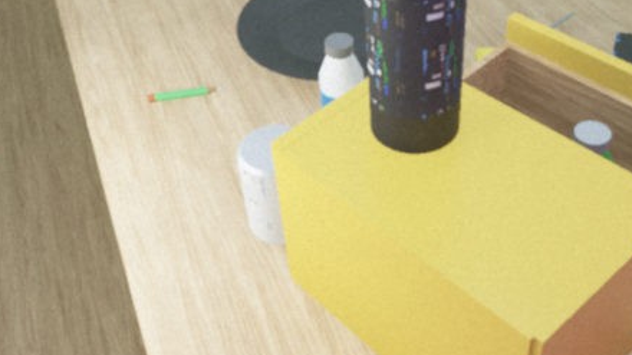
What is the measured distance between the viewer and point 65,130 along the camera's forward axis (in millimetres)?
2160

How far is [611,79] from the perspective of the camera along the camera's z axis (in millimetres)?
790

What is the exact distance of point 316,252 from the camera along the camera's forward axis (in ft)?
2.478

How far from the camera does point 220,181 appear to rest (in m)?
0.941

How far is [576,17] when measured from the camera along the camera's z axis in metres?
1.107

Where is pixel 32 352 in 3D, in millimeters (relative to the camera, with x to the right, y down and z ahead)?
(-582, 359, 1682)

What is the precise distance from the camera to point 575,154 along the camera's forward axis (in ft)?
2.228

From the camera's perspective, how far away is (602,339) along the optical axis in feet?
2.190

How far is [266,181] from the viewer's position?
0.797 m

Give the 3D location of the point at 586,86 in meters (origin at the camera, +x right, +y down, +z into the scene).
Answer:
(0.258, -0.087, 0.806)
